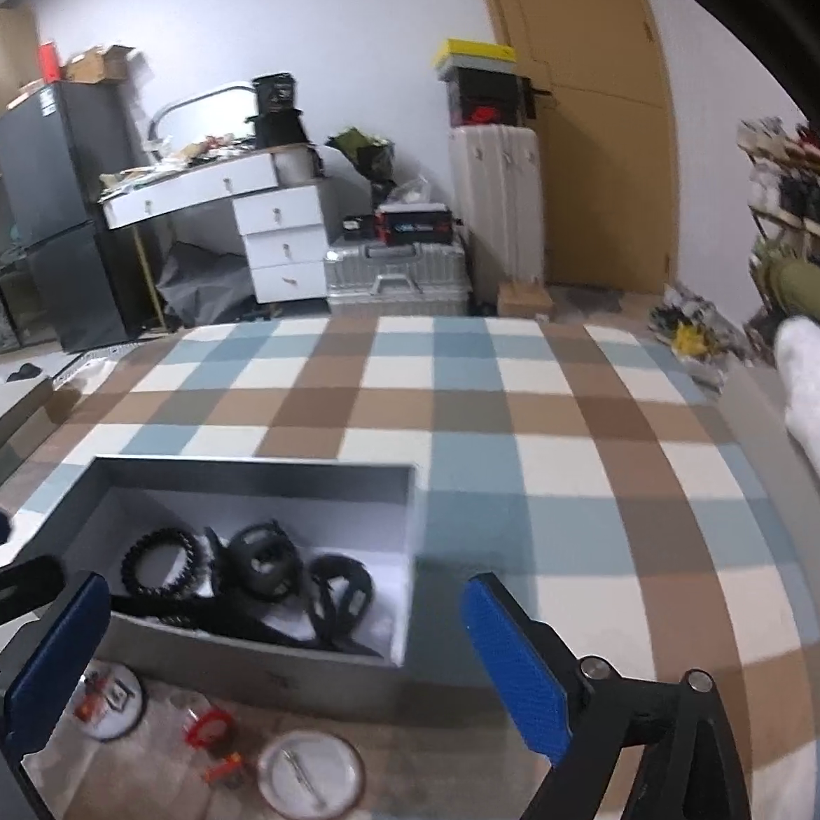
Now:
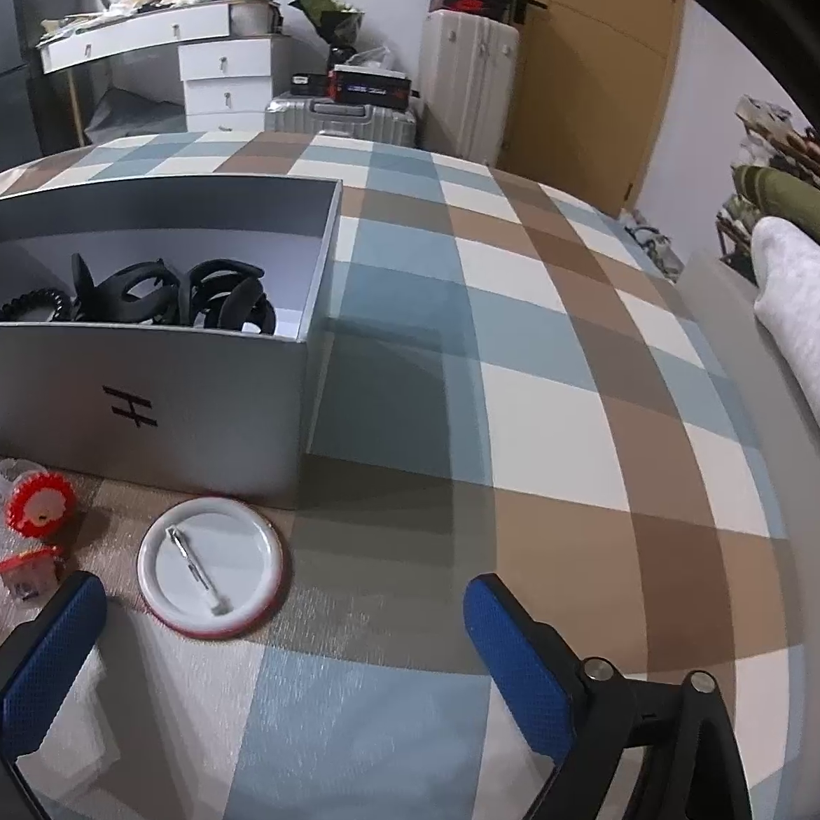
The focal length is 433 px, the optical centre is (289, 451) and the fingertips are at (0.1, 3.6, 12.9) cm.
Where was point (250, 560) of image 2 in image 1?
[339, 774]
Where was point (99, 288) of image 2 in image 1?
[229, 549]
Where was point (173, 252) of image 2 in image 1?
[284, 514]
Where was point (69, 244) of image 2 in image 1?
[193, 500]
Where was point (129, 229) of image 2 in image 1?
[244, 495]
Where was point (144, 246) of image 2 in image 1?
[258, 508]
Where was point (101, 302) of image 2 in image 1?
[233, 565]
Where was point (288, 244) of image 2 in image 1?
[379, 507]
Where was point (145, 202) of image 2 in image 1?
[257, 478]
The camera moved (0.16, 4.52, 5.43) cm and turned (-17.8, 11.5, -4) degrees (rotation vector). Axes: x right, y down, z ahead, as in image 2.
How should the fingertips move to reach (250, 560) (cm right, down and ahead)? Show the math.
Match in image 1: (339, 774)
Lens distortion: too large to triangulate
Depth by eye ≈ 11.5 cm
Right of the camera = (x − centre x) × depth ÷ focal length = (250 − 289) × 11.5 ÷ 433 = -1.0 cm
Down from the camera = (y − centre y) × depth ÷ focal length = (560 − 451) × 11.5 ÷ 433 = 2.9 cm
From the fingertips = (right, down, depth) − fingertips = (-1.0, 2.9, 11.5) − (0.1, 3.6, 12.9) = (-1.1, -0.7, -1.4) cm
If I closed now, would that point be between the fingertips? maybe
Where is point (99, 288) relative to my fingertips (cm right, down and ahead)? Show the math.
Match in image 1: (229, 549)
Lens distortion: too large to triangulate
Depth by eye ≈ 14.0 cm
Right of the camera ≈ -7.0 cm
Down from the camera ≈ -6.0 cm
From the fingertips = (right, down, depth) − fingertips = (-7.0, -6.0, 14.0) − (0.1, 3.6, 12.9) = (-7.1, -9.6, 1.1) cm
If I closed now, would that point be between the fingertips? no
